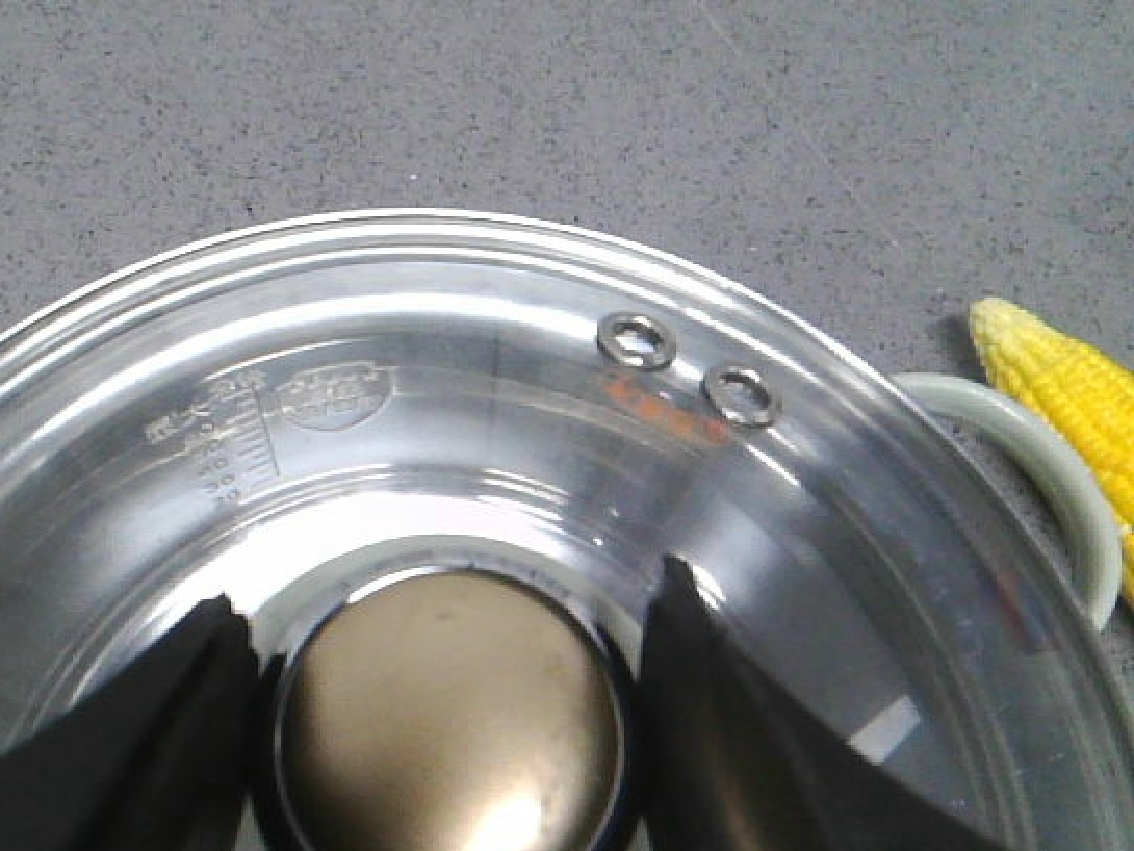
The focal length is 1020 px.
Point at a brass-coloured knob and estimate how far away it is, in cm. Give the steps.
Pixel: (452, 758)
Edges: (279, 748), (621, 748)
Apparent size = 621 − 279 = 342 px
Real size ≈ 3.6 cm
Depth = focal length × real size ÷ apparent size = 1020 × 3.6 ÷ 342 = 10.7 cm
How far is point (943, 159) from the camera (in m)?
0.429
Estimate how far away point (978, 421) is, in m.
0.227
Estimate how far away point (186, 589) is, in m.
0.219
